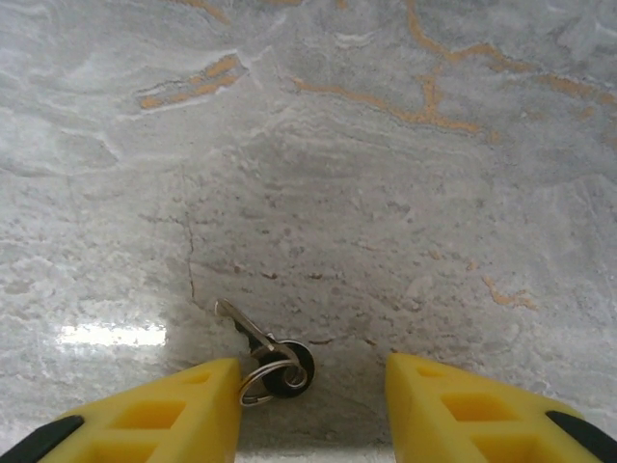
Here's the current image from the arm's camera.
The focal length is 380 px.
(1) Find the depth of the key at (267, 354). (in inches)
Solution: Around 3.6 in.
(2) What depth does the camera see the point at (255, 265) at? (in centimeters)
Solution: Around 8.9 cm.
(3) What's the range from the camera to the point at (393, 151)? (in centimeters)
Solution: Estimated at 8.6 cm.
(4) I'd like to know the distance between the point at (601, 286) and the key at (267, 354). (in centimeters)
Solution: Best guess: 8.5 cm.
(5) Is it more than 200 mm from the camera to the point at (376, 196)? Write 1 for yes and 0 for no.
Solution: 0
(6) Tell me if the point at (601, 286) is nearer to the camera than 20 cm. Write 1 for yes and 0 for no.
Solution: 1
